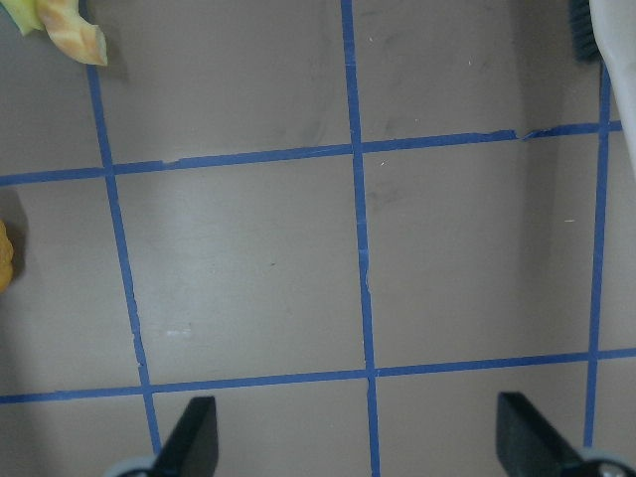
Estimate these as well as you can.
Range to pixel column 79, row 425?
Around 51.6 centimeters.
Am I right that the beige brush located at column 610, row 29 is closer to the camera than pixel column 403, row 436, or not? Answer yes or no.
Yes.
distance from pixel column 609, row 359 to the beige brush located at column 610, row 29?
Around 33.4 centimeters.
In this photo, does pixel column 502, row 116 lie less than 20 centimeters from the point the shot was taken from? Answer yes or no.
No.
